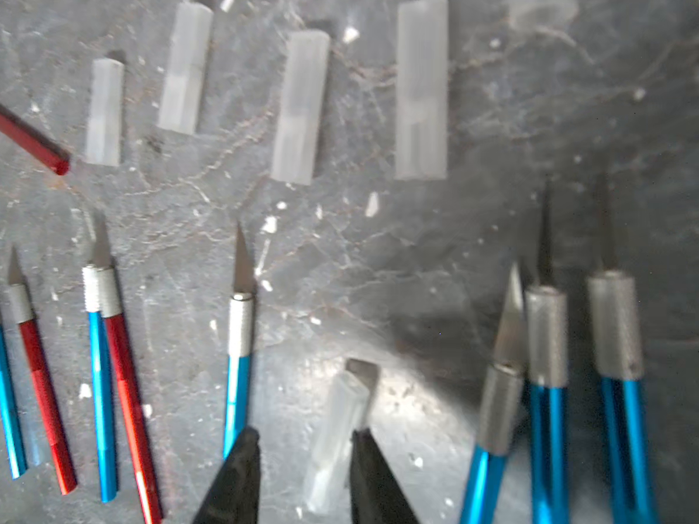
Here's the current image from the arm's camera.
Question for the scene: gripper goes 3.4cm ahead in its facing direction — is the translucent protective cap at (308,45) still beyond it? Yes.
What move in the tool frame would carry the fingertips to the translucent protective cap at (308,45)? Left by 0.1cm, up by 8.0cm and forward by 6.1cm.
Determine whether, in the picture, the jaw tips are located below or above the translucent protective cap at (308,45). Below.
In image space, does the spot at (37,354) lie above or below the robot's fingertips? Above.
